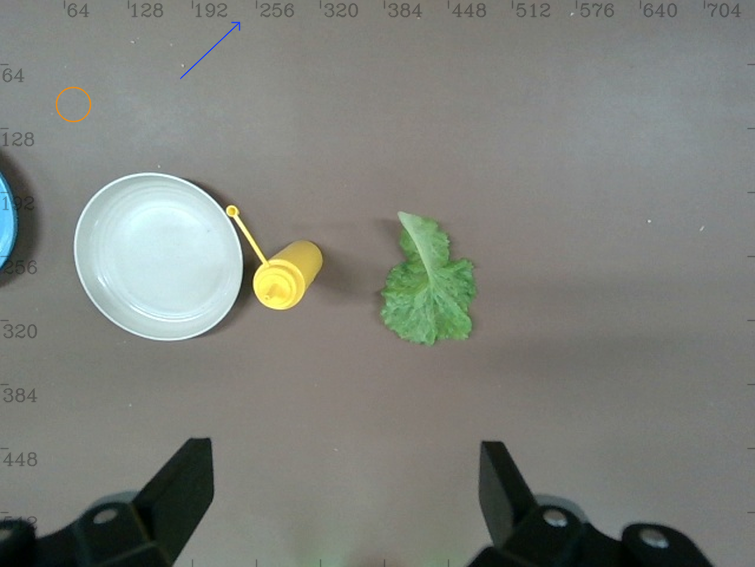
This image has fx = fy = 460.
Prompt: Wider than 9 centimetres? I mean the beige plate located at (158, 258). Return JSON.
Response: {"answer": true}

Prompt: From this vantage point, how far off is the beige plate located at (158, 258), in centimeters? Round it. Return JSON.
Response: {"answer_cm": 55}

